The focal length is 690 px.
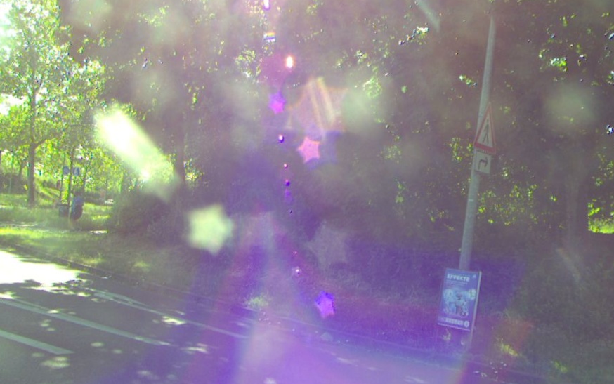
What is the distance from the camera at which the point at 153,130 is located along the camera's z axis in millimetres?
18478

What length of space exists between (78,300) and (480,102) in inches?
302

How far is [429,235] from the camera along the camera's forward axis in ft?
48.5

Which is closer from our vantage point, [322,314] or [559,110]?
[559,110]

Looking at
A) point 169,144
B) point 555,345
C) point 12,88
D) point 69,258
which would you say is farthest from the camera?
point 12,88

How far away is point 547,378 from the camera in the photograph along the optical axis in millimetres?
9195

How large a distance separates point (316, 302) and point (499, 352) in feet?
14.3

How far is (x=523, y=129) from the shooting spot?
450 inches

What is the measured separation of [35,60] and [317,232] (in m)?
27.6

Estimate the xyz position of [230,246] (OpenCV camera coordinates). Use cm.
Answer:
(-188, 127, 1680)

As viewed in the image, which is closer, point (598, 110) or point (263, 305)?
point (598, 110)

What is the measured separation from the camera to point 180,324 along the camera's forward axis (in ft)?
33.4

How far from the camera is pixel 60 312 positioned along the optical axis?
9801mm

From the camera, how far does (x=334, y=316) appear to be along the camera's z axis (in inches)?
479

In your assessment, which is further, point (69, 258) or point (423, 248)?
point (69, 258)

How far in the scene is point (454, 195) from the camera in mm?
18012

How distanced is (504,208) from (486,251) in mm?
4126

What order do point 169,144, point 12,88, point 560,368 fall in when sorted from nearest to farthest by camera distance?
point 560,368 < point 169,144 < point 12,88

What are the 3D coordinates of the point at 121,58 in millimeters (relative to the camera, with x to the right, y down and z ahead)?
(-5022, -3450, 18861)

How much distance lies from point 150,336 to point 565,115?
8.34 m

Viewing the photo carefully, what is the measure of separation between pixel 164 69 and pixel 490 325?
9.40 meters

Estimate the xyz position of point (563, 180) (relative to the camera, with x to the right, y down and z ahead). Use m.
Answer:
(4.93, -0.20, 13.57)

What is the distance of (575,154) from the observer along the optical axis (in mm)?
12187
